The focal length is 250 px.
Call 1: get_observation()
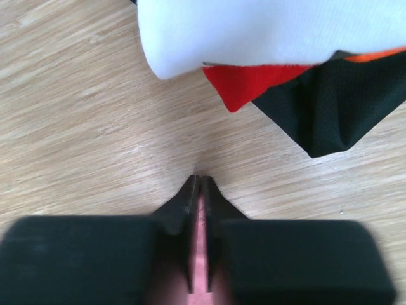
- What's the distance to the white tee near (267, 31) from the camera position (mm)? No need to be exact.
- 57 mm
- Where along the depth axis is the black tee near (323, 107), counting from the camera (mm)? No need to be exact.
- 105 mm
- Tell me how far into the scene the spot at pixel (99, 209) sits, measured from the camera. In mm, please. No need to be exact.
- 170 mm
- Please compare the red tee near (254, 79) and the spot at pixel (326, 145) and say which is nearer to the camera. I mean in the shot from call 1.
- The red tee near (254, 79)
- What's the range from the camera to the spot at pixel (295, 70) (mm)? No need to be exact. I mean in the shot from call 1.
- 90 mm
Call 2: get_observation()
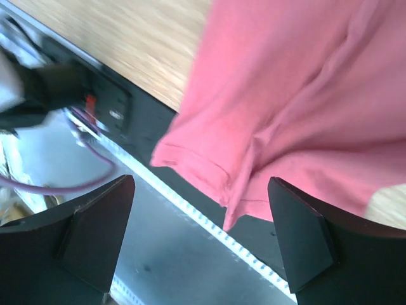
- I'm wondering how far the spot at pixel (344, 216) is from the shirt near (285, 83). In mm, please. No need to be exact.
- 146 mm
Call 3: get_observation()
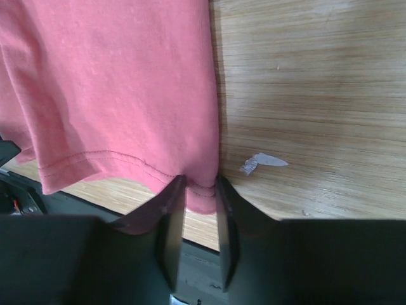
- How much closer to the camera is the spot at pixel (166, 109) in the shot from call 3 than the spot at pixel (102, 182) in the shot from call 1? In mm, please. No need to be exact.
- 27 mm
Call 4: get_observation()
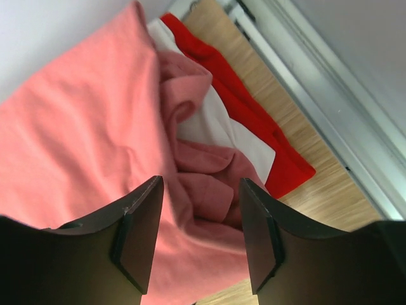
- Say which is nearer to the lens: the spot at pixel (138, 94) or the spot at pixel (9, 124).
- The spot at pixel (138, 94)
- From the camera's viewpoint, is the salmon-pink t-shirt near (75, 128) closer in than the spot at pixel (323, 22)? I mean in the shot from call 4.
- Yes
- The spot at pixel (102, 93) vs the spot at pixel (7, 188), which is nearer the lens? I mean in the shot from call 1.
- The spot at pixel (102, 93)
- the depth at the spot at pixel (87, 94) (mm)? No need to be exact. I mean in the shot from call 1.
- 140 mm
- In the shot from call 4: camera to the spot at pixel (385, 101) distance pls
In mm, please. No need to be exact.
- 217 mm
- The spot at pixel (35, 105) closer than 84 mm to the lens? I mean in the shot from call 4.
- No
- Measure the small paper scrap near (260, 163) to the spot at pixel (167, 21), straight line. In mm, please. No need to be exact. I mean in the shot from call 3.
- 79 mm
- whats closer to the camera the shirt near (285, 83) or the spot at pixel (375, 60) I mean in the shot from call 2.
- The spot at pixel (375, 60)
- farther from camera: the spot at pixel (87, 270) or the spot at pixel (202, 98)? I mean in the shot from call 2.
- The spot at pixel (202, 98)
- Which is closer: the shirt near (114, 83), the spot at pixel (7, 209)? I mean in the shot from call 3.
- The shirt near (114, 83)
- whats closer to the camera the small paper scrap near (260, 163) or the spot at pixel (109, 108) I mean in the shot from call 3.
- The small paper scrap near (260, 163)
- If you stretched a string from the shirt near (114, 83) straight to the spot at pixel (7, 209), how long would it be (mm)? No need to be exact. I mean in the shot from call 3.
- 370 mm
